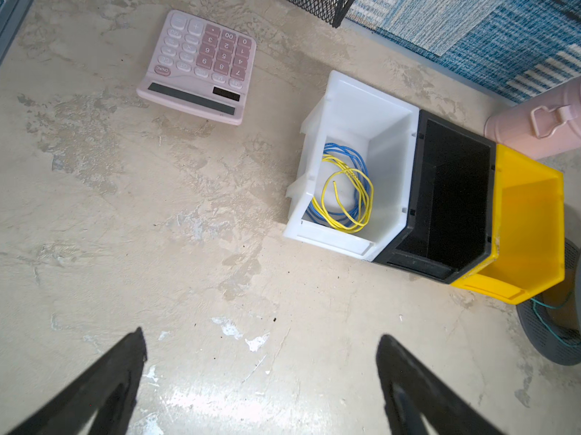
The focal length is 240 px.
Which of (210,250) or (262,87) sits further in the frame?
(262,87)

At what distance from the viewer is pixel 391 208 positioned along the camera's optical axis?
0.299 m

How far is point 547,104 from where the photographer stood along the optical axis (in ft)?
1.288

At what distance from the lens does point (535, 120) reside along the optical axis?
40.2 centimetres

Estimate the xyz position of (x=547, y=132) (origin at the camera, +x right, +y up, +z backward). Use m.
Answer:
(0.362, 0.114, -0.396)

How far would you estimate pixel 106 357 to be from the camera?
7.5 cm

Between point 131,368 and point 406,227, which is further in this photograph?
point 406,227

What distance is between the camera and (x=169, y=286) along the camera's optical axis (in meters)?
0.267

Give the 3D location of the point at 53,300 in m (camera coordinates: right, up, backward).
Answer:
(-0.248, -0.082, -0.227)

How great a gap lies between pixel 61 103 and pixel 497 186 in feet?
1.768

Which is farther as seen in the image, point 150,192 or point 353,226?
point 353,226

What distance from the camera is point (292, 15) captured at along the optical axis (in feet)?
1.207

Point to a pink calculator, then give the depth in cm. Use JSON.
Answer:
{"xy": [200, 63], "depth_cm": 28.6}

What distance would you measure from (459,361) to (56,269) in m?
0.534

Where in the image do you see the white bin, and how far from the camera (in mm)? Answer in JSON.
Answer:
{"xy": [370, 109], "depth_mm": 315}

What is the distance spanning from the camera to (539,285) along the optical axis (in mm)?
376

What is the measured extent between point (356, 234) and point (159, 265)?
9.98 inches

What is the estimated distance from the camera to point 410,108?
312 millimetres

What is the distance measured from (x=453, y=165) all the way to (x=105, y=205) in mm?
471
